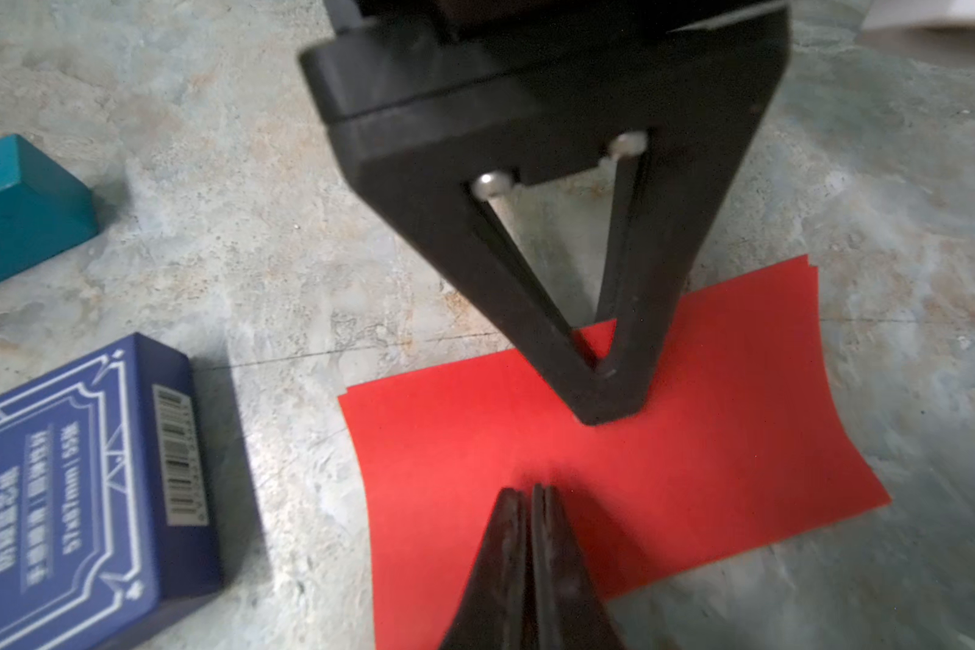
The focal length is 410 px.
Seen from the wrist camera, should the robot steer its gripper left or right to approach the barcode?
left

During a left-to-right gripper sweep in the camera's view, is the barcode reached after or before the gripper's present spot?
before

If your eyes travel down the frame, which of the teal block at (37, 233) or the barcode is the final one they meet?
the barcode

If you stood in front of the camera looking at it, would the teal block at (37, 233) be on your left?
no

